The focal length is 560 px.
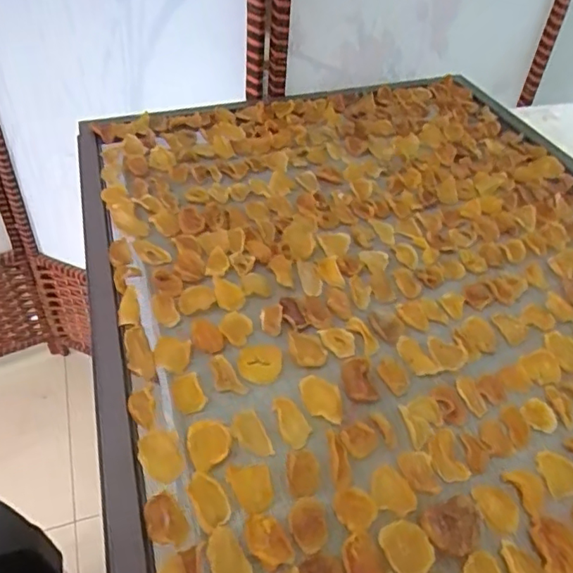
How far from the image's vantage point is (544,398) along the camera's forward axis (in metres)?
0.373

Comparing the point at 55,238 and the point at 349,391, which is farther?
the point at 55,238

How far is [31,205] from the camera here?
1.089 metres

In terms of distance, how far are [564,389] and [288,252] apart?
0.229m

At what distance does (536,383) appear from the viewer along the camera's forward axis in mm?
383

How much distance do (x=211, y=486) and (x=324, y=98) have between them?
1.673 ft

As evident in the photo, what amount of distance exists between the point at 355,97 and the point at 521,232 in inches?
10.87

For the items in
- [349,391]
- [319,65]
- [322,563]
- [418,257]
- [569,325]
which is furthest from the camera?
[319,65]

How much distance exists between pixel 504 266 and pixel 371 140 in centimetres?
22.2

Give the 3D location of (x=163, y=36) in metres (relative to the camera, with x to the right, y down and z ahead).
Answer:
(-0.157, -0.320, 0.714)

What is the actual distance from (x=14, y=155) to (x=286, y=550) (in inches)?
37.41

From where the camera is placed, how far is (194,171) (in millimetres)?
543

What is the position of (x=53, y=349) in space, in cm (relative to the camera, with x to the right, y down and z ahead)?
(-54.1, 14.6, 129.3)

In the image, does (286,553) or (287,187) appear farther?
(287,187)

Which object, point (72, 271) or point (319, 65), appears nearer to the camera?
point (319, 65)

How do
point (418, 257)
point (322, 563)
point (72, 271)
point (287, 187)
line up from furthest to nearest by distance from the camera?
point (72, 271) → point (287, 187) → point (418, 257) → point (322, 563)

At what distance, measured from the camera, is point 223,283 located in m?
0.432

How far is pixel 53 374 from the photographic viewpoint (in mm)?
1273

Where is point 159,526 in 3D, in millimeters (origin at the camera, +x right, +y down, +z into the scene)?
(-67, 126, 292)

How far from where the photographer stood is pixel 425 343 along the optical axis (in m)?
0.402

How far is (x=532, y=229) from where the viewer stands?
502mm

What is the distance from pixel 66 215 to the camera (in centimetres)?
107.7

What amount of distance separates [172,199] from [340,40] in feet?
1.074
